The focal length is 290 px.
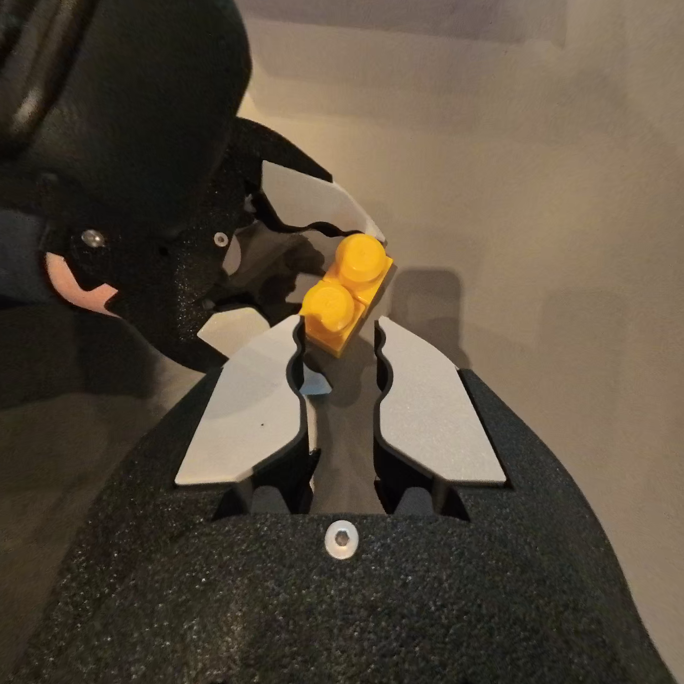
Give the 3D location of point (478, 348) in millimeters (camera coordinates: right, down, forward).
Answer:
(97, 5, 203)

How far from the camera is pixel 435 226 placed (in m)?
0.215

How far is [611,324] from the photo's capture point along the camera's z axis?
0.206m

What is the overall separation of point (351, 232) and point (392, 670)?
0.171 meters

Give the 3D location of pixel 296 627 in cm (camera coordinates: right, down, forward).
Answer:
(-0.6, 3.9, 3.9)

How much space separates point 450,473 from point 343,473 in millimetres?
141

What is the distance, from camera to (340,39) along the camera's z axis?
237mm

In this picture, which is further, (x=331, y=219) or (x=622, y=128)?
(x=622, y=128)

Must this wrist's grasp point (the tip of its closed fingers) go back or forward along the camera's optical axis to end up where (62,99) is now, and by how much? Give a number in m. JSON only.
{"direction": "back", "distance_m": 0.101}

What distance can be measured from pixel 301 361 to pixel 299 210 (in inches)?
3.37

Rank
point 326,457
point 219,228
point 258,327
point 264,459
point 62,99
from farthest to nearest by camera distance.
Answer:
1. point 326,457
2. point 258,327
3. point 219,228
4. point 264,459
5. point 62,99

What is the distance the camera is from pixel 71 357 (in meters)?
0.197

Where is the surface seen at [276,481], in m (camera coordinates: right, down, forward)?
(-0.016, 0.033, 0.068)

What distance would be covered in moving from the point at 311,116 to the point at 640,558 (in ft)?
1.265

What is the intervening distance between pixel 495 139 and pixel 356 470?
0.271m

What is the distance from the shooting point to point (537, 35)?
0.788 ft

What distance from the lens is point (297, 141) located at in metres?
0.223

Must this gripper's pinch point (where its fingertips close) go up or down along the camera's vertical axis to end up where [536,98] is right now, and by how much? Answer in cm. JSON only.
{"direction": "up", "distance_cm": 18.7}

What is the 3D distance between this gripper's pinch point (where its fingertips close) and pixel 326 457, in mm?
99

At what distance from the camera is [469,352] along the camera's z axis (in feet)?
0.663

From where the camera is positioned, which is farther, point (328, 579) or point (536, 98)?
point (536, 98)

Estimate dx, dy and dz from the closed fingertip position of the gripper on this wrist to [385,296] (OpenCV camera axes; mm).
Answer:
(32, -23, 64)

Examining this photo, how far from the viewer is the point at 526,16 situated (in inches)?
9.56

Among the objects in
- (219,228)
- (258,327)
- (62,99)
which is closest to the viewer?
(62,99)

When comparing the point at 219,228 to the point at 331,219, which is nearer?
the point at 219,228

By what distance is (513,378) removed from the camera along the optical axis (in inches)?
7.87

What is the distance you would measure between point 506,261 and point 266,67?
24.5cm
